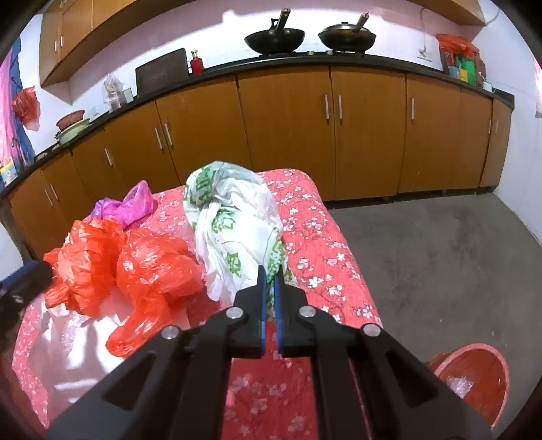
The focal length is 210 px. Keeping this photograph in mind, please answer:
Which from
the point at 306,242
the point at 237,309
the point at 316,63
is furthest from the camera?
the point at 316,63

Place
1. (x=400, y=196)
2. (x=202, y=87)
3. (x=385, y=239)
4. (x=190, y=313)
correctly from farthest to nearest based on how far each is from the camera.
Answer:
(x=400, y=196) > (x=385, y=239) > (x=202, y=87) > (x=190, y=313)

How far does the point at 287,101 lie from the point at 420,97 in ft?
2.195

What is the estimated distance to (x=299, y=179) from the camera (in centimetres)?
33.8

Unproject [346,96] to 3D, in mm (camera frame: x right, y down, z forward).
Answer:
(326, -531, 728)

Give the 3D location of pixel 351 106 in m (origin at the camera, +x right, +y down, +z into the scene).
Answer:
(0.355, -0.497, 0.752)

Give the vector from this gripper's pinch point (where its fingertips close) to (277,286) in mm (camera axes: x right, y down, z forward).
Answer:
(3, -3, -25)

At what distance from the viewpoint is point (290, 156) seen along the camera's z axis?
0.908 metres

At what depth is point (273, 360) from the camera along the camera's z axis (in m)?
0.126

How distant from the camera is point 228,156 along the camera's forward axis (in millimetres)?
905

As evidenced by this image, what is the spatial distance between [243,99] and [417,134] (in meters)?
0.859

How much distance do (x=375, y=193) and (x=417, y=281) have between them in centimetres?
53.3

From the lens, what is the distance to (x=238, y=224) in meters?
0.152

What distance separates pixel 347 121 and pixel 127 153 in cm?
109.5

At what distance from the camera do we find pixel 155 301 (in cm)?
11.0

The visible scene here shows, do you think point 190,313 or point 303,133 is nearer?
point 190,313

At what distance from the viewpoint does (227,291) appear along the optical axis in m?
0.143

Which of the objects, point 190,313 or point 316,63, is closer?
point 190,313

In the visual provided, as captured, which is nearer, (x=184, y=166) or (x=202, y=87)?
(x=202, y=87)

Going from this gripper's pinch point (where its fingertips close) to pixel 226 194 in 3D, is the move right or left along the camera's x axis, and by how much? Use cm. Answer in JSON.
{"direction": "left", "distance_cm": 3.8}

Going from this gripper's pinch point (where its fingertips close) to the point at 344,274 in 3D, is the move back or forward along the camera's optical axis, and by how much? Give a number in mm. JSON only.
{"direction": "forward", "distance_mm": 50}

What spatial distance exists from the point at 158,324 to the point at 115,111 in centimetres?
112.1

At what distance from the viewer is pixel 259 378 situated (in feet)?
0.380

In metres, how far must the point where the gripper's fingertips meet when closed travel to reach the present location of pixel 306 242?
0.101

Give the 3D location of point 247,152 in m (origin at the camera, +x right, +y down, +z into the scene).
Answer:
(-0.101, -0.308, 0.898)

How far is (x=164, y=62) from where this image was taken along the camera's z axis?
0.992 m

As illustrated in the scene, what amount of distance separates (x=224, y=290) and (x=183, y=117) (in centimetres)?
89.5
